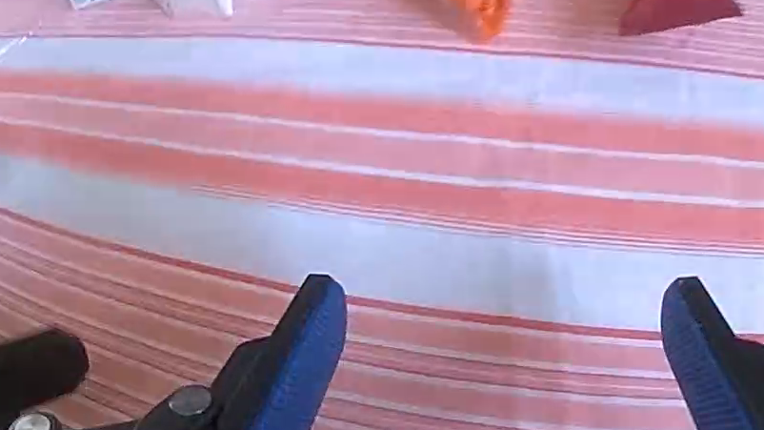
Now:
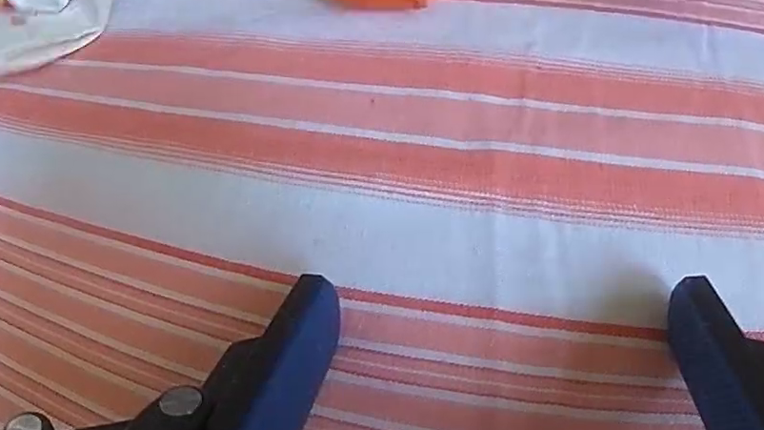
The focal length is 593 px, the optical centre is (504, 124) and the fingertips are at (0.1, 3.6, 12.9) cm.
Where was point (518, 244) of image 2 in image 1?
[519, 261]
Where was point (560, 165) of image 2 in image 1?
[557, 197]
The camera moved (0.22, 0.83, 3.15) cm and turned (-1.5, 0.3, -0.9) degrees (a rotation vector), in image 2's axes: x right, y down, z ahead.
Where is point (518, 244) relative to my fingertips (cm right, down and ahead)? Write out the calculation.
Match in image 1: (519, 261)
Lens distortion: small
Without the rotation = (519, 261) rotated by (1.5, -0.3, 0.9) degrees = (514, 245)
Shift in x = 514 - 518 = -4 px, too small to triangulate
Estimated depth: about 14.0 cm
Right of the camera = (x - centre x) * depth / focal length = (518 - 504) * 14.0 / 593 = 0.3 cm
Down from the camera = (y - centre y) * depth / focal length = (244 - 124) * 14.0 / 593 = 2.8 cm
Offset = (right, down, depth) - fingertips = (0.3, 2.8, 14.0) - (0.1, 3.6, 12.9) = (0.2, -0.8, 1.1) cm
Would closing now pinch that exact spot? maybe
